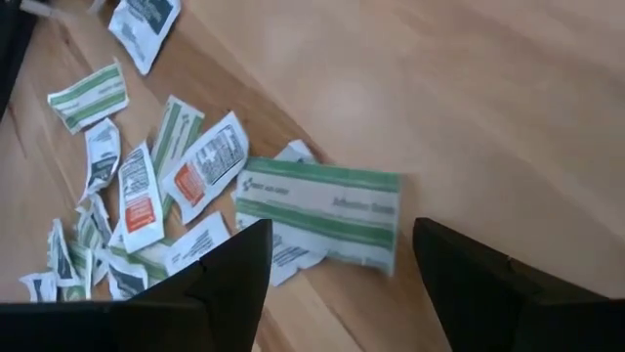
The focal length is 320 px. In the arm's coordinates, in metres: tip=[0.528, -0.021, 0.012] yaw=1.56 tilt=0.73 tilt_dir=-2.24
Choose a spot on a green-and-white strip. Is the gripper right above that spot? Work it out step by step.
Green-and-white strip: at (322, 221)
Going straight down, the gripper lands at: (362, 227)
Offset right in the picture ≈ -0.017 m
Offset up in the picture ≈ 0.001 m
Picture right, in the arm's axes = (cos(yaw), sin(yaw)) = (cos(1.56), sin(1.56)) = (0.011, 1.000)
Picture up, in the arm's axes = (-sin(yaw), cos(yaw)) = (-1.000, 0.011)
Move = offset right × picture right + offset up × picture up = -0.017 × (0.011, 1.000) + 0.001 × (-1.000, 0.011) = (-0.001, -0.017) m
Target = tip + move = (0.528, -0.021) + (-0.001, -0.017) = (0.527, -0.038) m
Length of the move = √((-0.001)² + (-0.017)²) = 0.017 m
Lined up (within 0.02 m)? 0.017 < 0.02, so yes
